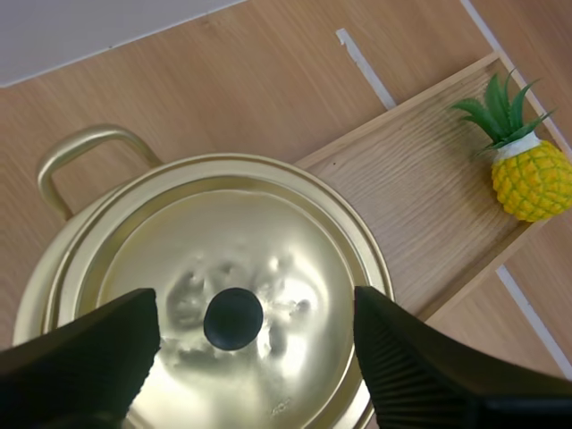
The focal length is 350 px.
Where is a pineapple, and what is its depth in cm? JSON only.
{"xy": [529, 179], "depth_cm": 27.5}
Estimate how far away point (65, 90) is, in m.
0.24
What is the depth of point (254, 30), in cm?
29.6
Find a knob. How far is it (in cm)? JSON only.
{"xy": [233, 318], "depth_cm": 15.4}
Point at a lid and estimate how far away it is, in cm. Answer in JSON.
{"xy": [269, 232], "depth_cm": 18.7}
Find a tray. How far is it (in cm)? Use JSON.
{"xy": [420, 188], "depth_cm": 30.0}
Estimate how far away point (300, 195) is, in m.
0.19
